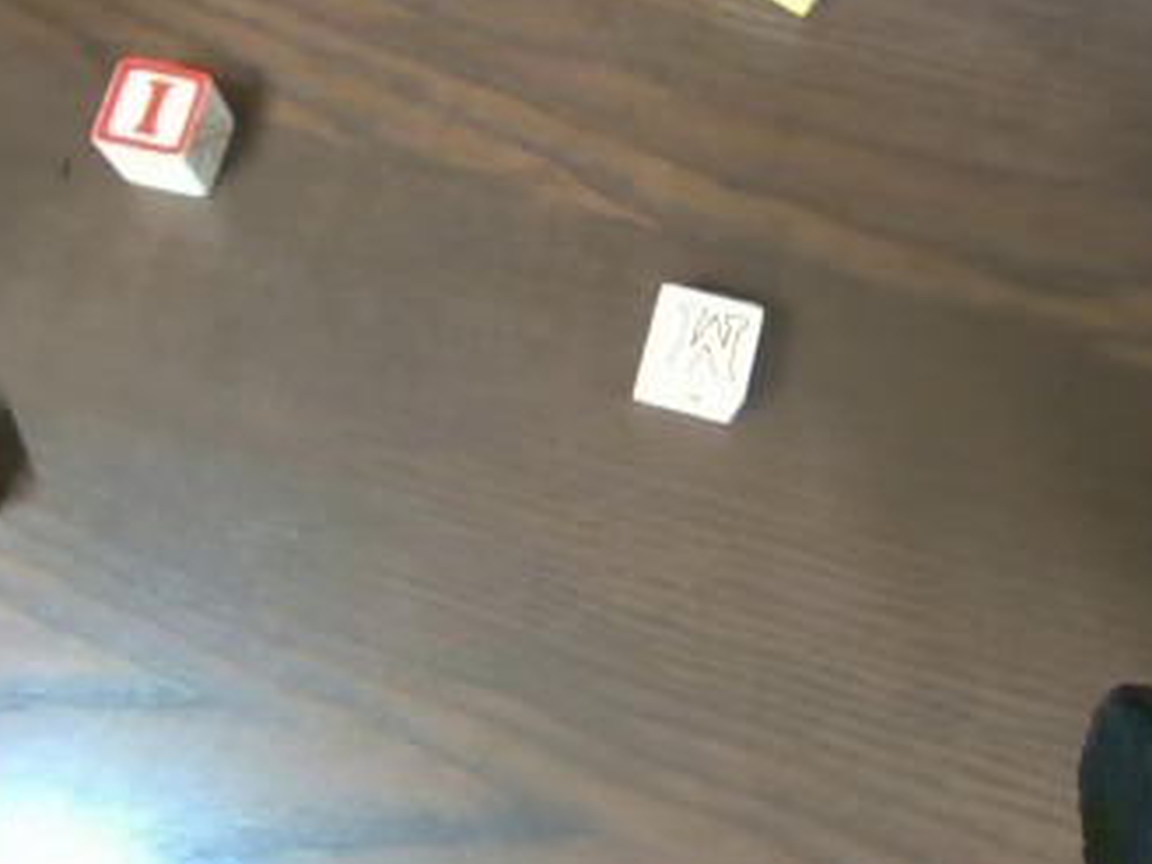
> Measure the width of the pale block at column 705, row 334 from the image. No need to be exact. Reply in plain English.
The pale block at column 705, row 334 has a width of 1 inch.
> What depth does the camera see the pale block at column 705, row 334 at? No need to be exact. Reply in plain English.
The scene depth at the pale block at column 705, row 334 is 13 inches.
